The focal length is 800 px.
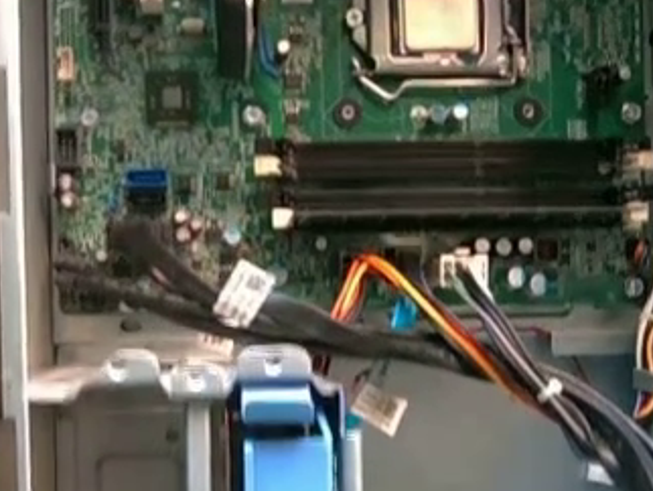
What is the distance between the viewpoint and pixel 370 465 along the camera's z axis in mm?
347

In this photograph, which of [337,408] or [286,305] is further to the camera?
[286,305]

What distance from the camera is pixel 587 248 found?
1.149 ft

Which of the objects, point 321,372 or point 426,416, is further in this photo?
point 426,416

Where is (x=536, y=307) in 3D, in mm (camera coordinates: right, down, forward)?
(87, 27, 348)

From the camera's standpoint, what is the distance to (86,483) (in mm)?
323

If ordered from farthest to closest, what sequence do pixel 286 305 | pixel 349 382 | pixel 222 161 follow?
pixel 222 161 → pixel 349 382 → pixel 286 305

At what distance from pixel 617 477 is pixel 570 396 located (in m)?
0.031

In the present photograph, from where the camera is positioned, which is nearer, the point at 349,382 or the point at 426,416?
the point at 349,382

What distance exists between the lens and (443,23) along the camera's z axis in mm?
344

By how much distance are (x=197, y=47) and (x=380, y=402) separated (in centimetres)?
16.1

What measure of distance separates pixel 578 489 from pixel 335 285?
0.475ft

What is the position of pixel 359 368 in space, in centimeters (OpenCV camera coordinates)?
(1.2, 4.4, 28.8)

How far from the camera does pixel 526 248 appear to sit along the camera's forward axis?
1.096ft

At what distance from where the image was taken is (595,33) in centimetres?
35.9

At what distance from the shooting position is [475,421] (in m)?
0.356

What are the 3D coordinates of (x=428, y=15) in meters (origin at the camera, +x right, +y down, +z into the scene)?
(0.040, -0.092, 0.344)

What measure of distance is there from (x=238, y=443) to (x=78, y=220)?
6.51 inches

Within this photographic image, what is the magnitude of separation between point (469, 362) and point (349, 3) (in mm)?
157

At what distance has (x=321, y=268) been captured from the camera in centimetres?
33.2

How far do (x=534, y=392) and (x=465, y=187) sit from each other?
0.092 m

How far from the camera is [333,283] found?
33.1cm

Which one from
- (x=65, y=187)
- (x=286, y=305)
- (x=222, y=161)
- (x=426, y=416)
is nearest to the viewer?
(x=286, y=305)
